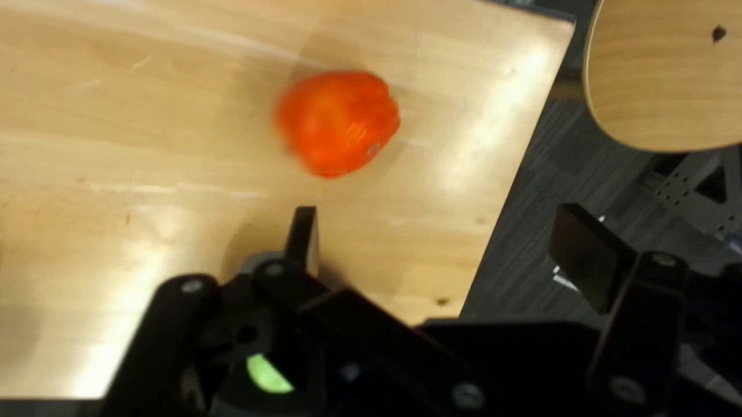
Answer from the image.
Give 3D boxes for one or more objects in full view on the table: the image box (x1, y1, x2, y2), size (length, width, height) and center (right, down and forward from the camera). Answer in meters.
- red tomato: [276, 72, 401, 178], [0.078, 0.065, 0.059], [-0.024, -0.070, 0.313] m

